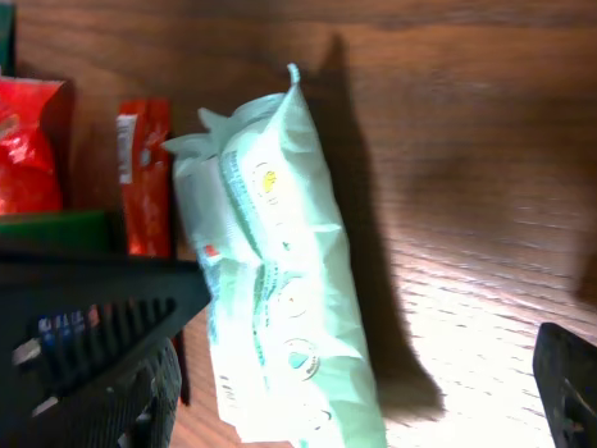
Work out how far the red snack bag near [4, 155] is from the camera's viewpoint. I need it in centimeters. Tell me briefly.
22.4 centimetres from the camera.

In the direction the gripper is pointing, how far off is the pale green packet near [277, 266] (centimeters)? Tell me briefly.
I'd say 4.7 centimetres.

How much up-down offset separates the red snack bag near [4, 155] from the TCP's approach line in the tool frame (centimeters)? Tell me briefly.
I'd say 0.8 centimetres up.

Do I correct left or right to get aligned with the red snack bag near [4, 155]? Tell me briefly.
Left, no doubt.

Where is the pale green packet near [277, 266] left-right relative to the gripper fingers, and how far (centimeters)? Tell me briefly.
2.3 centimetres to the left, roughly.

